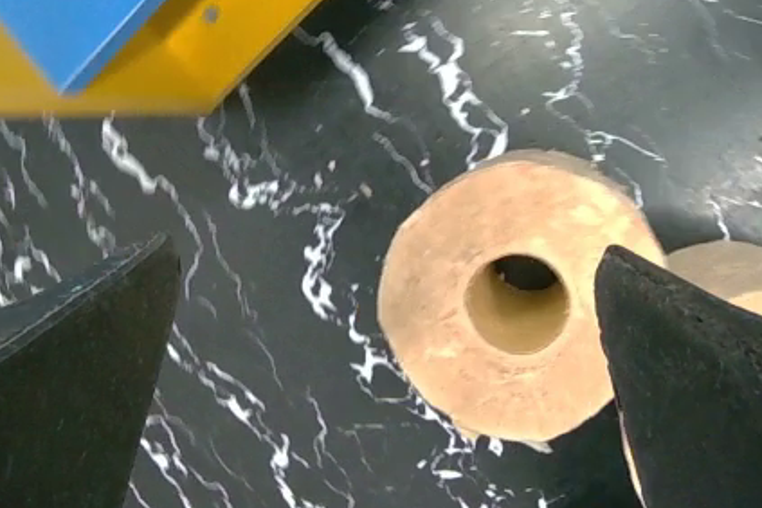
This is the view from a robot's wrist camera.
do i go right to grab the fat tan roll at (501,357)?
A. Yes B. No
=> A
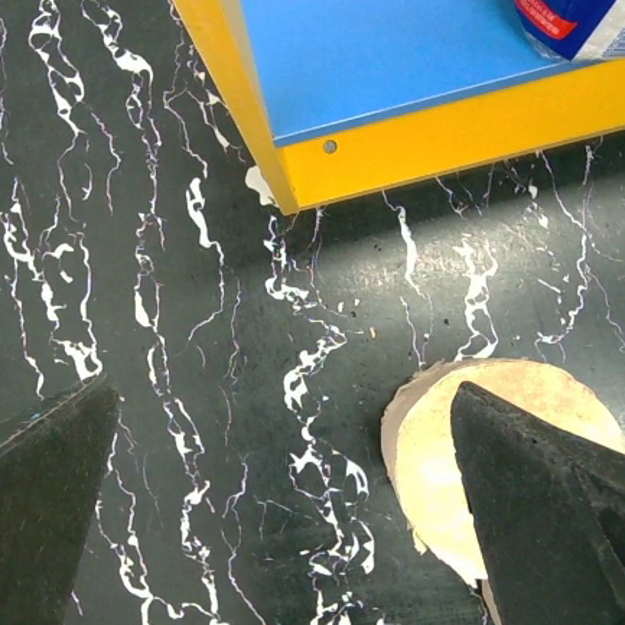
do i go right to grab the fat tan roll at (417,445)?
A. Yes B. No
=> A
